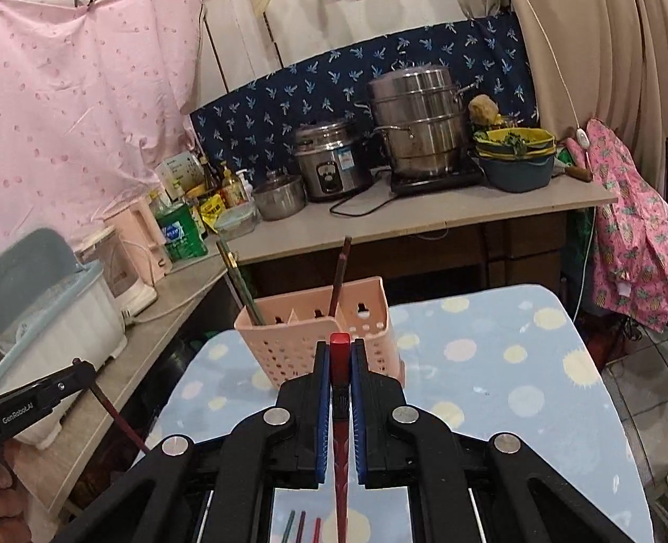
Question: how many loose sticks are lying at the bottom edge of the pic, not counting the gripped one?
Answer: three visible

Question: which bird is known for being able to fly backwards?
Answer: The hummingbird can fly backwards.

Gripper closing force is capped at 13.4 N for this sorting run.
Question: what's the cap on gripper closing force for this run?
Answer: The closing force is capped at 13.4 N.

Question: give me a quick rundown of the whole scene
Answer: It's a home kitchen area with a spotted light blue table in front and a counter running along the back and left side. The gripper is holding a dark red stick with a bright red end, and a peach perforated basket with more sticks in it stands on the table. Cookware and bottles sit on the counter, with patterned fabric hanging behind.

Question: please estimate depth for the stacked steel steamer located at <416, 122>
Answer in cm. Round it.
Answer: Approximately 83 centimetres.

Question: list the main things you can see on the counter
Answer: A rice cooker, a stacked steel steamer, a lidded metal pot, nested basins, assorted bottles, a green container and a white tub.

